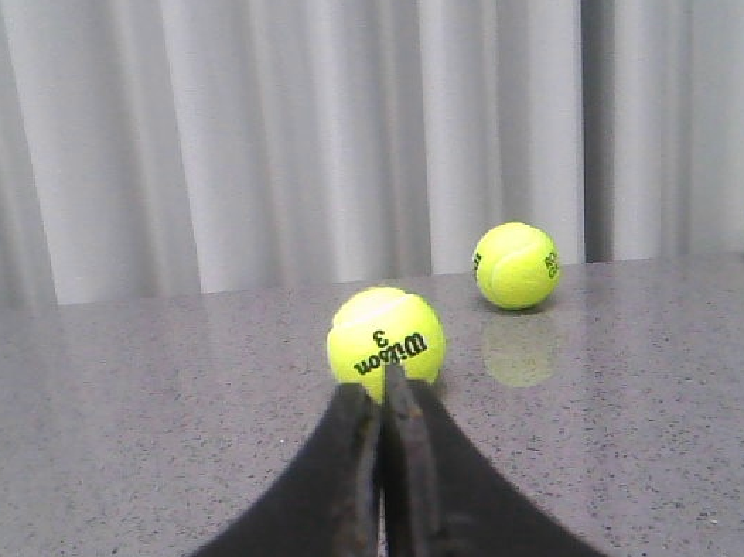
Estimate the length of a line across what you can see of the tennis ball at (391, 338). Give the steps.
Physical size ≈ 6.6 cm
Edge pixels: (330, 363), (439, 319)
Apparent size = sqrt((439 - 330)^2 + (363 - 319)^2) = 118 px
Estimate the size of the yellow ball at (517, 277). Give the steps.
Physical size ≈ 6.5 cm
Edge pixels: (507, 224), (524, 307)
Apparent size = sqrt((524 - 507)^2 + (307 - 224)^2) = 85 px
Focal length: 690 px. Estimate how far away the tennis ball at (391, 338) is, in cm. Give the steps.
Distance from the camera = focal length * physical size / apparent size = 690 * 6.6 / 118 = 38.6 cm
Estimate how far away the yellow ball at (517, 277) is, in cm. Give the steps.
Distance from the camera = focal length * physical size / apparent size = 690 * 6.5 / 85 = 52.8 cm
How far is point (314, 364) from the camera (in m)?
0.473
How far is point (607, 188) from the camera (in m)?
0.656
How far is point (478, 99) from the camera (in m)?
0.642
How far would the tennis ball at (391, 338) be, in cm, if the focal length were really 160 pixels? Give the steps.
Distance from the camera = focal length * physical size / apparent size = 160 * 6.6 / 118 = 8.9 cm
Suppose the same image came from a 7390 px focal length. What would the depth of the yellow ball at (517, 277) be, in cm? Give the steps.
Distance from the camera = focal length * physical size / apparent size = 7390 * 6.5 / 85 = 565.1 cm
